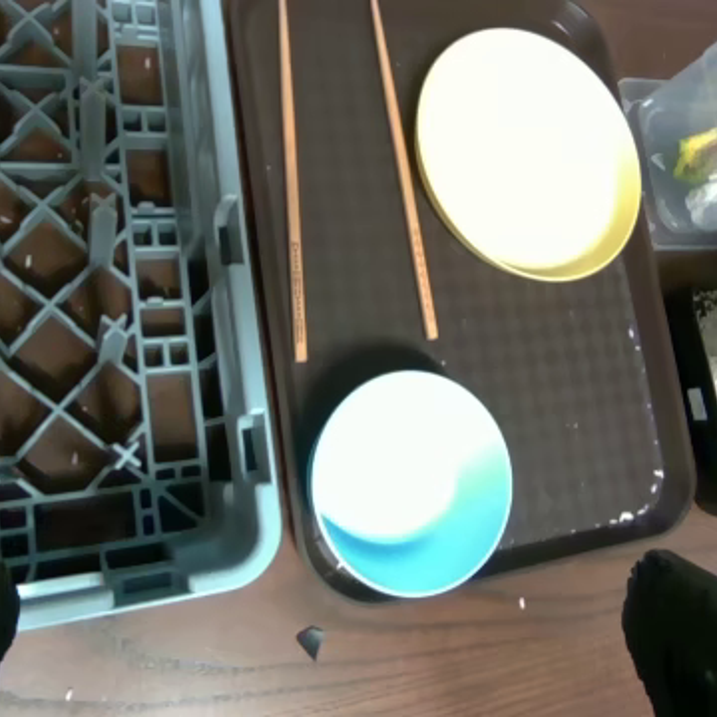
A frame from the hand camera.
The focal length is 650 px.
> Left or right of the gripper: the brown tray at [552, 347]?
right
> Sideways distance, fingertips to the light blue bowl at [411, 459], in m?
right: 0.060 meters
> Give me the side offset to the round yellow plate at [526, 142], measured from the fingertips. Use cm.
right: 15.6 centimeters
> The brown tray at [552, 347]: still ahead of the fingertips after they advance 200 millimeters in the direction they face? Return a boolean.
true
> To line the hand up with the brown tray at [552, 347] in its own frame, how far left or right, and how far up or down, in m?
right: 0.167 meters and down: 0.118 meters
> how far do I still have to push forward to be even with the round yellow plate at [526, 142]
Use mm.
418 millimeters
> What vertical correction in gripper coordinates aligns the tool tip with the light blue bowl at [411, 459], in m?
down: 0.153 meters
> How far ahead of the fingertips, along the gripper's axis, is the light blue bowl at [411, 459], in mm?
253 millimeters
